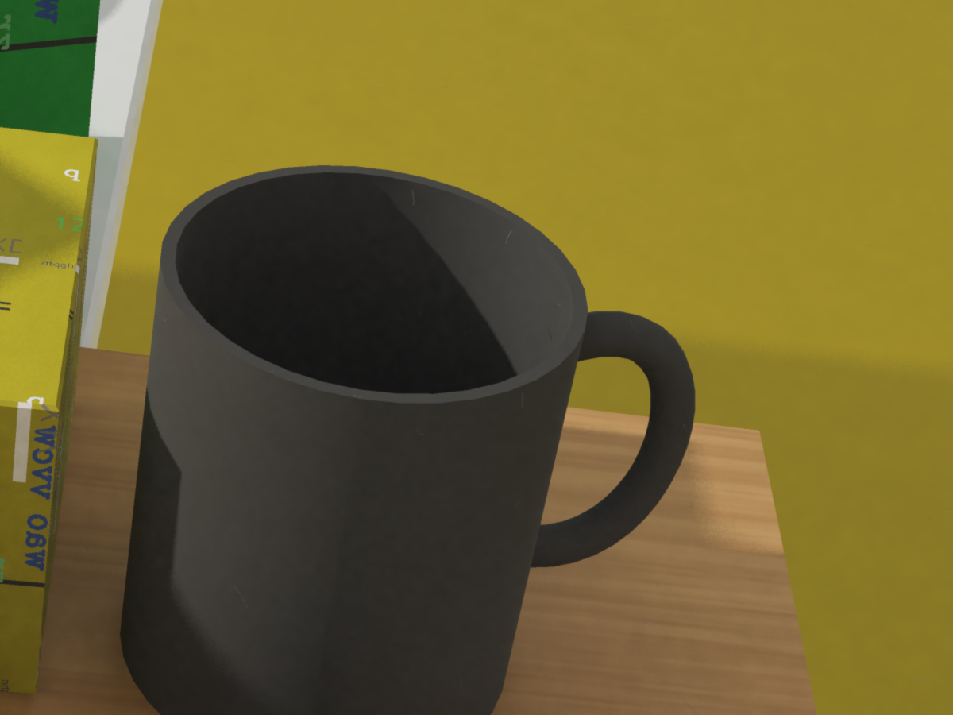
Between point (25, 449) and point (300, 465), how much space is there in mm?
57

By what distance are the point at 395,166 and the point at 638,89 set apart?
13.77 inches

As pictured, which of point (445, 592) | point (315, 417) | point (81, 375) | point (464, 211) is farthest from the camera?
point (81, 375)

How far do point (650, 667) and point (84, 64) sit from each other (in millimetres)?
241

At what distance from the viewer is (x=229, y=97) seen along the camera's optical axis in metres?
2.40

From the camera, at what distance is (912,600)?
190.5 cm

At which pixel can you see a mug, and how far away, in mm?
[355, 491], 465 mm

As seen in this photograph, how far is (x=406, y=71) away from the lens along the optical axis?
2506mm

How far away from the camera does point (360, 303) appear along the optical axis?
0.54 meters

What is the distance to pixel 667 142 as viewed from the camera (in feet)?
8.11

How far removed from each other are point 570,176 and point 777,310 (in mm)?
272

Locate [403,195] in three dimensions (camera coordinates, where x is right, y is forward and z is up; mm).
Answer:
(-16, 525, 36)

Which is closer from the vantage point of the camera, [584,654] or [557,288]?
[557,288]

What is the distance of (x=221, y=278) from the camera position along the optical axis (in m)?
0.52

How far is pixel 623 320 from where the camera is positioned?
0.51 metres

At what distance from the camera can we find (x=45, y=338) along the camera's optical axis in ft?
1.61

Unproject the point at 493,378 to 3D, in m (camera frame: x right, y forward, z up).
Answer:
(0.004, 0.536, -0.005)

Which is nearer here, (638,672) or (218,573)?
(218,573)
